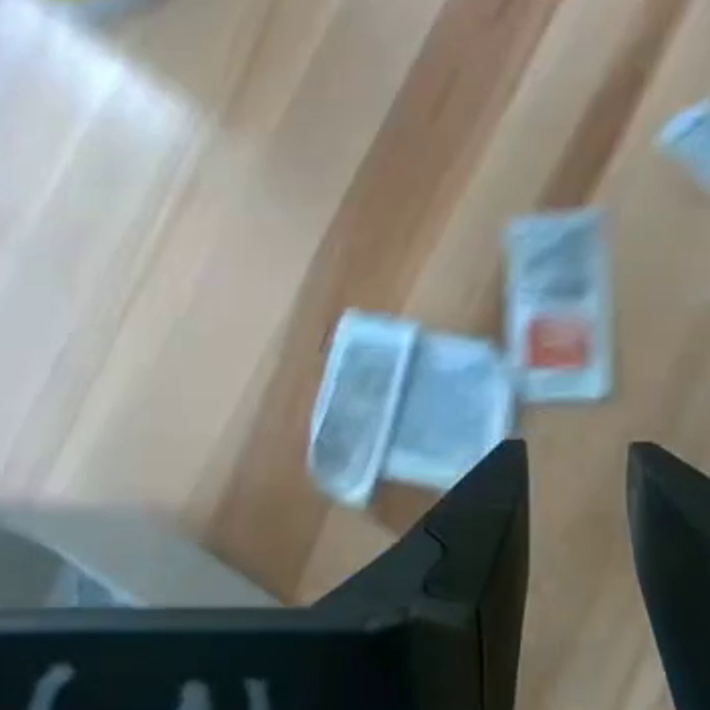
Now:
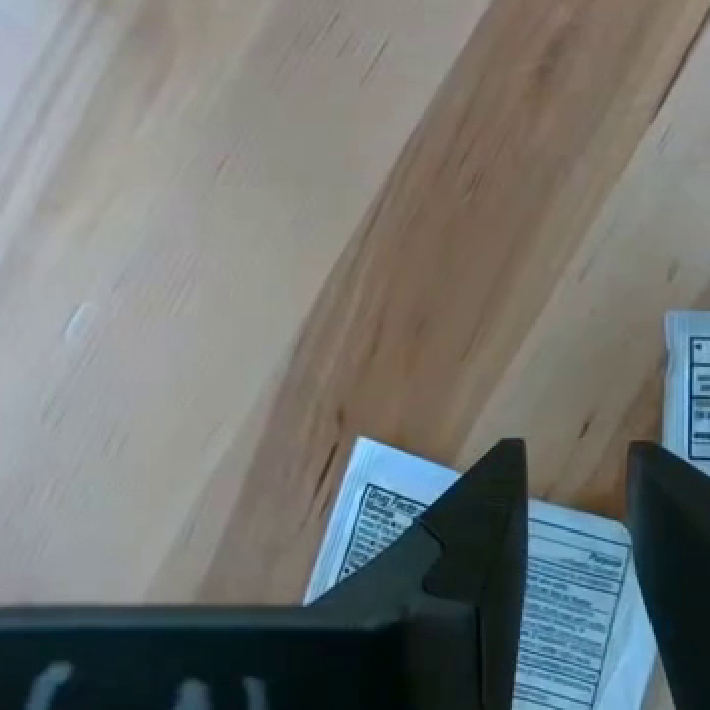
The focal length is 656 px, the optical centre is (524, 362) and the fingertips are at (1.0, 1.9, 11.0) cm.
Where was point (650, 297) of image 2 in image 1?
[507, 205]
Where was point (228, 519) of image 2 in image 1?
[261, 400]
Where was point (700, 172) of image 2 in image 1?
[548, 103]
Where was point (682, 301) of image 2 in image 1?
[524, 206]
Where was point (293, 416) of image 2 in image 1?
[308, 311]
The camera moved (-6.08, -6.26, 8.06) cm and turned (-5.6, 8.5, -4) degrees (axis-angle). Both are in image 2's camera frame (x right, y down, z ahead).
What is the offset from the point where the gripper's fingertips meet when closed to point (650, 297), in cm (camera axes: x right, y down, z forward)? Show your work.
In image 1: (507, 205)
Lens distortion: small
With the camera's turn undone = (507, 205) rotated by (5.6, -8.5, 4) degrees = (420, 128)
Disparity in x = 420 − 650 = -230 px
Pixels from centre = 420 − 524 = -104 px
Depth = (focal length × move right − pixels from centre × move ahead) ÷ disparity = (656 × (-6.08) − (-104) × 8.06) ÷ (-230) = (-3988.48 − (-838.24)) ÷ (-230) = -3150.24 ÷ (-230) = 13.7 cm
Right of the camera = (x − centre x) × depth ÷ focal length = (650 − 524) × 13.7 ÷ 656 = 2.6 cm
Down from the camera = (y − centre y) × depth ÷ focal length = (297 − 362) × 13.7 ÷ 656 = -1.4 cm
From the fingertips = (right, down, depth) − fingertips = (2.6, -1.4, 13.7) − (1.0, 1.9, 11.0) = (1.6, -3.3, 2.7) cm
Is that point where the fingertips would close? no
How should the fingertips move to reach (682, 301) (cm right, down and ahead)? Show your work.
In image 1: (524, 206)
Lens distortion: small
With the camera's turn undone = (524, 206) rotated by (5.6, -8.5, 4) degrees = (438, 131)
Disparity in x = 438 − 682 = -244 px
Pixels from centre = 438 − 524 = -86 px
Depth = (focal length × move right − pixels from centre × move ahead) ÷ disparity = (656 × (-6.08) − (-86) × 8.06) ÷ (-244) = (-3988.48 − (-693.16)) ÷ (-244) = -3295.32 ÷ (-244) = 13.5 cm
Right of the camera = (x − centre x) × depth ÷ focal length = (682 − 524) × 13.5 ÷ 656 = 3.3 cm
Down from the camera = (y − centre y) × depth ÷ focal length = (301 − 362) × 13.5 ÷ 656 = -1.3 cm
From the fingertips = (right, down, depth) − fingertips = (3.3, -1.3, 13.5) − (1.0, 1.9, 11.0) = (2.3, -3.2, 2.5) cm
Is that point where the fingertips would close? no
